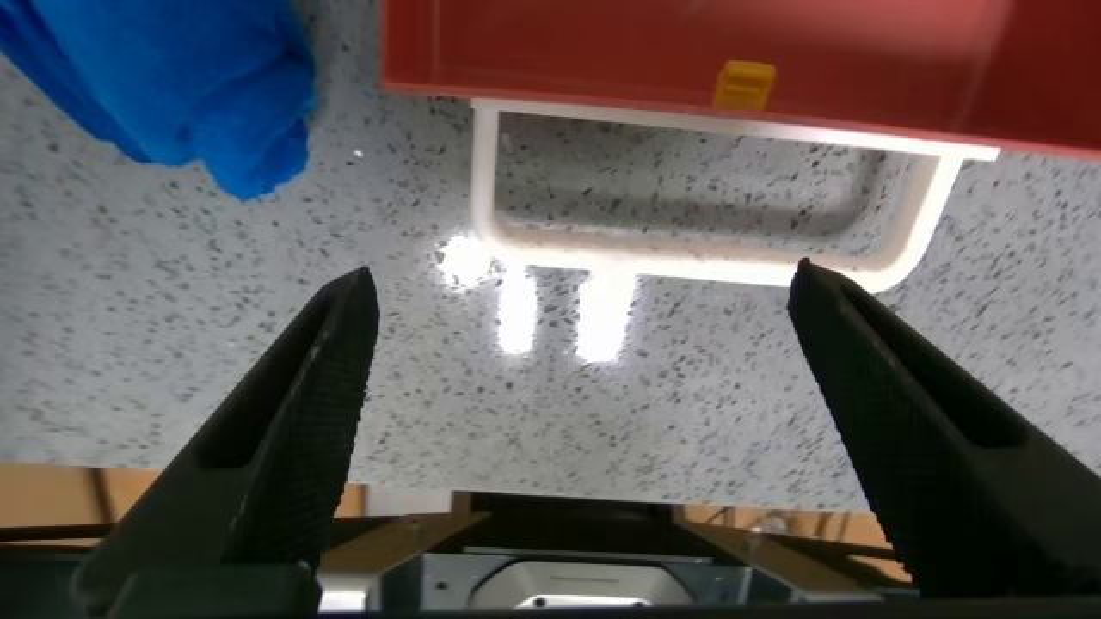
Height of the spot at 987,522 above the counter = 15.3 cm
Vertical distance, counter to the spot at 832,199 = 0.0 cm
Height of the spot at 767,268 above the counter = 3.3 cm
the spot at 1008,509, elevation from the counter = 15.4 cm
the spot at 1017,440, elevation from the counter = 14.4 cm
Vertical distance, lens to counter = 20.4 cm
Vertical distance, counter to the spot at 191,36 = 5.7 cm
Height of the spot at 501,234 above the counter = 3.1 cm
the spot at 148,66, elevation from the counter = 6.0 cm
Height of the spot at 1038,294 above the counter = 0.0 cm
